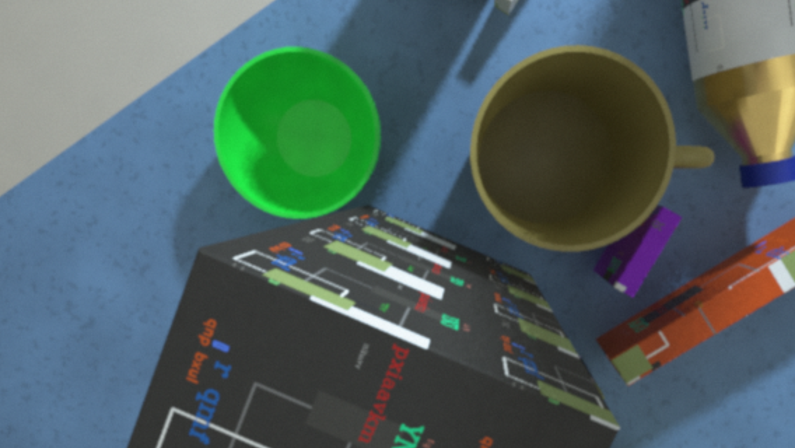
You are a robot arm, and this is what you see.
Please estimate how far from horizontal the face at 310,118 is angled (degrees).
0

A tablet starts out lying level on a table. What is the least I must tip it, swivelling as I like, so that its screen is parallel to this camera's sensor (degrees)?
8

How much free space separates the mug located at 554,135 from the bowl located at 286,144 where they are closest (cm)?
5.4

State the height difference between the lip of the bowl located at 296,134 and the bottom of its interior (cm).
4.1

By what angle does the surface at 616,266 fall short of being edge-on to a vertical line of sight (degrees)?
0

